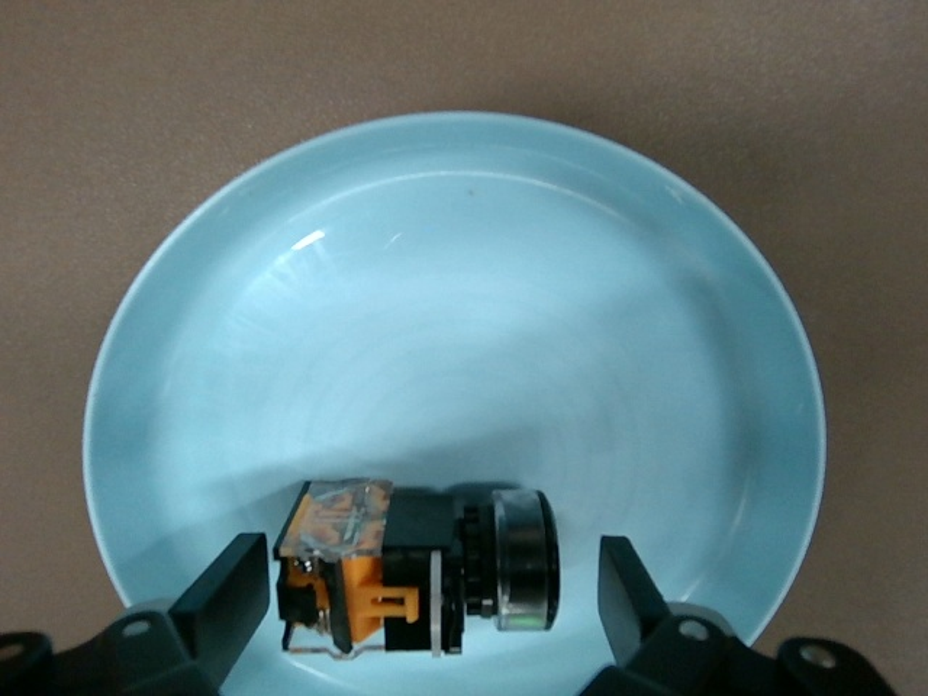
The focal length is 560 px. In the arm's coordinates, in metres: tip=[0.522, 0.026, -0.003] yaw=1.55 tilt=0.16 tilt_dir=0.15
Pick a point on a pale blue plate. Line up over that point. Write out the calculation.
Pale blue plate: at (464, 277)
Spot straight below the gripper: (433, 566)
Gap right in the image ≈ 0.011 m
Gap up in the image ≈ 0.084 m
Image right, in the arm's axes = (cos(yaw), sin(yaw)) = (cos(1.55), sin(1.55)) = (0.021, 1.000)
Image up, in the arm's axes = (-sin(yaw), cos(yaw)) = (-1.000, 0.021)
Move = gap right · image right + gap up · image up = 0.011 · (0.021, 1.000) + 0.084 · (-1.000, 0.021) = (-0.084, 0.013) m
Goal = tip + move = (0.522, 0.026) + (-0.084, 0.013) = (0.438, 0.039) m
Length of the move = √((-0.084)² + 0.013²) = 0.085 m
Lined up already (within 0.02 m)? 0.085 ≥ 0.02, so no
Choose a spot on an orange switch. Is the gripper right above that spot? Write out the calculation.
Orange switch: at (374, 573)
Spot straight below the gripper: (433, 566)
Gap right in the image ≈ -0.011 m
Gap up in the image ≈ 0.020 m
Image right, in the arm's axes = (cos(yaw), sin(yaw)) = (cos(1.55), sin(1.55)) = (0.021, 1.000)
Image up, in the arm's axes = (-sin(yaw), cos(yaw)) = (-1.000, 0.021)
Move = gap right · image right + gap up · image up = -0.011 · (0.021, 1.000) + 0.020 · (-1.000, 0.021) = (-0.020, -0.011) m
Goal = tip + move = (0.522, 0.026) + (-0.020, -0.011) = (0.502, 0.015) m
Length of the move = √((-0.020)² + (-0.011)²) = 0.023 m
Lined up (within 0.02 m)? 0.023 ≥ 0.02, so no
